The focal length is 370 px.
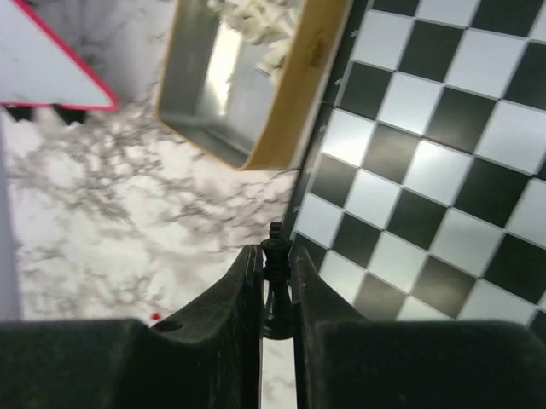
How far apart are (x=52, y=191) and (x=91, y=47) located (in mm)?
226

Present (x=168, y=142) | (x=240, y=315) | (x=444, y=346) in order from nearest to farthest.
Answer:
(x=444, y=346)
(x=240, y=315)
(x=168, y=142)

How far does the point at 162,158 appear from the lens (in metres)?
0.399

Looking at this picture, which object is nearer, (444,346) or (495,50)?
(444,346)

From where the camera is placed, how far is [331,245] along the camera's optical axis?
267mm

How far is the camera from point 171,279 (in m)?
0.412

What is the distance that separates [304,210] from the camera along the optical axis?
0.911ft

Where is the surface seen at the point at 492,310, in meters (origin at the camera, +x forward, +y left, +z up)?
(0.206, -0.127, -0.061)

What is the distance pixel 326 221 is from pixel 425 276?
0.077 metres

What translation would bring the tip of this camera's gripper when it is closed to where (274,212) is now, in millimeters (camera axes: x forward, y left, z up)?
(167, 1, 13)

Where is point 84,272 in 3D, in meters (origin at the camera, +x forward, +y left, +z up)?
(0.530, 0.264, -0.095)

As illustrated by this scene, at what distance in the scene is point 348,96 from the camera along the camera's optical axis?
0.812 feet

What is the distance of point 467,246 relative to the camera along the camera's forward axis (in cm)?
21.1

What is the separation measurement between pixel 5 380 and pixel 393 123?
23.1 cm

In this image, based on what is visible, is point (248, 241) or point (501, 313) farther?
point (248, 241)

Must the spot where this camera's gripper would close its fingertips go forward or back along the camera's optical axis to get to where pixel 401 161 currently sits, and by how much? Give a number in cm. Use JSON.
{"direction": "forward", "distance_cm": 8.0}

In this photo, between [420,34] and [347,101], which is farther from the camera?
[347,101]

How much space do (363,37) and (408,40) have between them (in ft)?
0.098

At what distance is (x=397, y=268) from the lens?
239mm

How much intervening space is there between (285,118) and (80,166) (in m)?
0.358

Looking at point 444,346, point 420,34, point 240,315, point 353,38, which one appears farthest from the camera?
point 353,38

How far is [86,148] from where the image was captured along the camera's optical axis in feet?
1.612

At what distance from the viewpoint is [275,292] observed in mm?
131

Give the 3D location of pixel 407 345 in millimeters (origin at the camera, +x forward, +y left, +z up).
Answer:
(32, -12, -12)

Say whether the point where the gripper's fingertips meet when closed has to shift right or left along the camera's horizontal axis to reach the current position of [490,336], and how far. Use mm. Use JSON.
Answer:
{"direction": "right", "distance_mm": 17}

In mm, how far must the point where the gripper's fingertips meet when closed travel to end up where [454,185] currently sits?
126

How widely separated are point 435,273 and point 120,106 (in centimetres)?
38.1
